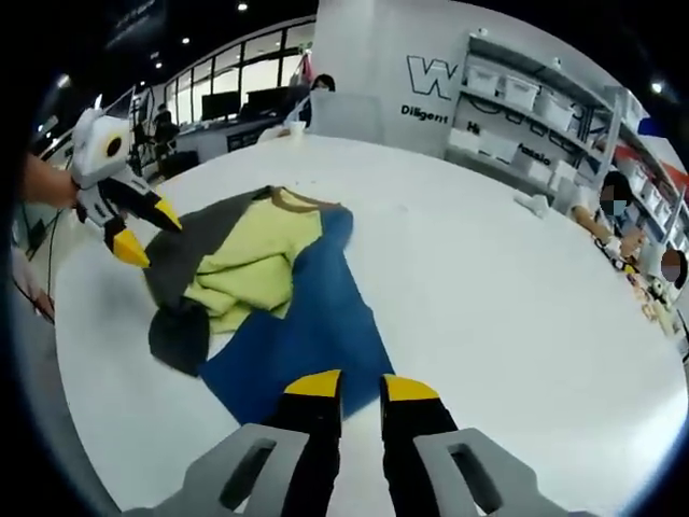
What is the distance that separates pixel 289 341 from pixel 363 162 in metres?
0.59

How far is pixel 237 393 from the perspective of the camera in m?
0.14

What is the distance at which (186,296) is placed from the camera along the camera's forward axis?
0.18 m

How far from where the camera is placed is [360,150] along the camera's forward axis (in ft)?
2.46

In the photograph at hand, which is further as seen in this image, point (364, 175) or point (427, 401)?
point (364, 175)

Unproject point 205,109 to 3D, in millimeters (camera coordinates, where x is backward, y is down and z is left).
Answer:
(-1708, -1872, 1769)

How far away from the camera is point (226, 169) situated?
1.743 ft

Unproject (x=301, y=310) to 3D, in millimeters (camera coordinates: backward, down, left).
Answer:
(-200, 37, 49)

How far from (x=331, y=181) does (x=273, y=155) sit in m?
0.32

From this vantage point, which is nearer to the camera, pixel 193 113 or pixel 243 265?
pixel 243 265

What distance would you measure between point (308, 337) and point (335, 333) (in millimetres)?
24

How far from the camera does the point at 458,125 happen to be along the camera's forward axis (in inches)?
73.48

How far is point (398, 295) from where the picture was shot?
24.4 cm

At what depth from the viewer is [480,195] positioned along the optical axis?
548mm

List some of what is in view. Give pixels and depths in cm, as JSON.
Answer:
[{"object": "bare white tabletop", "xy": [506, 281], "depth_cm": 28.0}]

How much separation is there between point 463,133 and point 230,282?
199.4cm

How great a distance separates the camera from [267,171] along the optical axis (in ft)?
1.66

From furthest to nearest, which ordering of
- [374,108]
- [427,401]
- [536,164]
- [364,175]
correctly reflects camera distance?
[536,164], [374,108], [364,175], [427,401]
